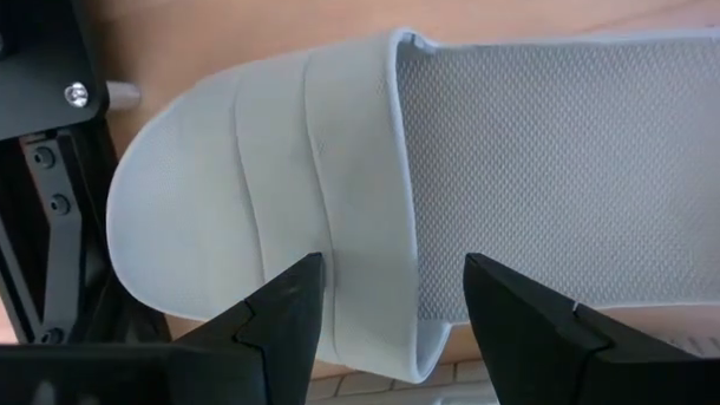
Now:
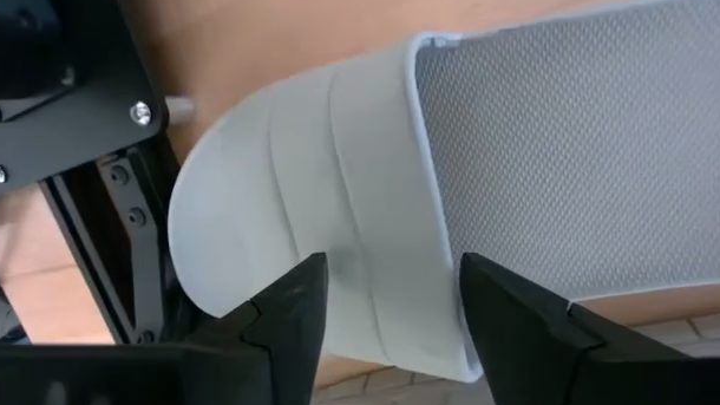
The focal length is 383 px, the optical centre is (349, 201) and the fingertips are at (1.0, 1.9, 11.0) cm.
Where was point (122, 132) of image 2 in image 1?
[53, 112]
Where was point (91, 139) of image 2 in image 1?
[16, 116]
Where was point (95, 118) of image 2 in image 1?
[22, 93]
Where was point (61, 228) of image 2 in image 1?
out of view
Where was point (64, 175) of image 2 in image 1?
out of view
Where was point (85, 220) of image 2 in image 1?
out of view
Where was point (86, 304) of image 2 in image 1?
out of view
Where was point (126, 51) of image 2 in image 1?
[67, 24]
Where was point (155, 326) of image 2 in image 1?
[66, 323]
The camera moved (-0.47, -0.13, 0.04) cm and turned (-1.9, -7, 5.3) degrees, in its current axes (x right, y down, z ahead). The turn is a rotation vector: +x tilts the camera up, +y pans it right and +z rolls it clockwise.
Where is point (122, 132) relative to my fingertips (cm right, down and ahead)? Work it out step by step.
In image 1: (53, 112)
Lens distortion: small
Without the rotation = (53, 112) rotated by (1.9, 7, -5.3) degrees = (113, 130)
Shift in x = 113 − 122 = -9 px, too small to triangulate
Depth by eye ≈ 17.1 cm
Right of the camera ≈ -10.3 cm
Down from the camera ≈ -3.1 cm
Offset = (right, down, depth) − fingertips = (-10.3, -3.1, 17.1) − (1.0, 1.9, 11.0) = (-11.3, -5.0, 6.1) cm
Between the fingers? no
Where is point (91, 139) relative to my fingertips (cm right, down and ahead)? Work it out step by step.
In image 1: (16, 116)
Lens distortion: small
Without the rotation = (16, 116) rotated by (1.9, 7, -5.3) degrees = (83, 138)
Shift in x = 83 − 91 = -8 px, too small to triangulate
Depth by eye ≈ 17.7 cm
Right of the camera ≈ -12.1 cm
Down from the camera ≈ -2.9 cm
Offset = (right, down, depth) − fingertips = (-12.1, -2.9, 17.7) − (1.0, 1.9, 11.0) = (-13.1, -4.8, 6.7) cm
Between the fingers? no
